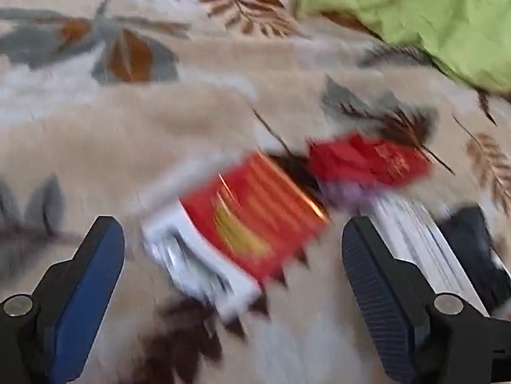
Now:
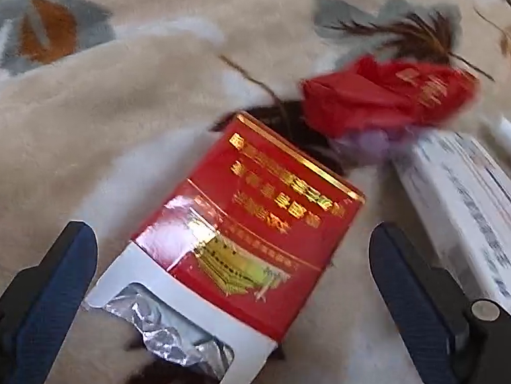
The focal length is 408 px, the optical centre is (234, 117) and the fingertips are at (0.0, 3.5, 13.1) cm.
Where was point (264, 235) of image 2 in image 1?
[262, 226]
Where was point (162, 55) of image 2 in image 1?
[217, 100]
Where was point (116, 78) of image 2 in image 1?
[186, 108]
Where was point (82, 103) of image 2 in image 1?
[159, 118]
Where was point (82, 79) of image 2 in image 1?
[162, 102]
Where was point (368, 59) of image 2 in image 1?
[357, 135]
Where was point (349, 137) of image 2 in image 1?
[334, 183]
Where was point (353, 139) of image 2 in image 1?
[337, 185]
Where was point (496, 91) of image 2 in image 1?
[452, 180]
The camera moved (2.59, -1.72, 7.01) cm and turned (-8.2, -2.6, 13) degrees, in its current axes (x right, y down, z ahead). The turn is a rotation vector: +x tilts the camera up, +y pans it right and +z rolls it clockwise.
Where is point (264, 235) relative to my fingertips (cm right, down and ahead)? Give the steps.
Match in image 1: (262, 226)
Lens distortion: small
Without the rotation = (262, 226) rotated by (8.2, 2.6, -13) degrees = (296, 155)
Parallax in y = 155 − 235 = -80 px
Pixels from centre = 155 − 117 = 38 px
Depth = (focal length × move down − pixels from centre × move ahead) ÷ parallax = (408 × (-1.72) − 38 × 7.01) ÷ (-80) = (-701.76 − 266.38) ÷ (-80) = -968.14 ÷ (-80) = 12.1 cm
Right of the camera = (x − centre x) × depth ÷ focal length = (264 − 234) × 12.1 ÷ 408 = 0.9 cm
Down from the camera = (y − centre y) × depth ÷ focal length = (235 − 117) × 12.1 ÷ 408 = 3.5 cm
From the fingertips = (right, down, depth) − fingertips = (0.9, 3.5, 12.1) − (0.0, 3.5, 13.1) = (0.9, 0.0, -1.0) cm
Between the fingers? yes
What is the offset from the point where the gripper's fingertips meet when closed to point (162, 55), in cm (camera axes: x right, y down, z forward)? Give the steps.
Match in image 1: (217, 100)
Lens distortion: small
Without the rotation = (217, 100) rotated by (8.2, 2.6, -13) degrees = (225, 44)
Parallax in x = 225 − 162 = 63 px
Pixels from centre = 225 − 234 = -9 px
Depth = (focal length × move right − pixels from centre × move ahead) ÷ parallax = (408 × 2.59 − (-9) × 7.01) ÷ 63 = (1056.72 − (-63.09)) ÷ 63 = 1119.81 ÷ 63 = 17.8 cm
Right of the camera = (x − centre x) × depth ÷ focal length = (162 − 234) × 17.8 ÷ 408 = -3.1 cm
Down from the camera = (y − centre y) × depth ÷ focal length = (55 − 117) × 17.8 ÷ 408 = -2.7 cm
From the fingertips = (right, down, depth) − fingertips = (-3.1, -2.7, 17.8) − (0.0, 3.5, 13.1) = (-3.1, -6.2, 4.7) cm
Between the fingers? no
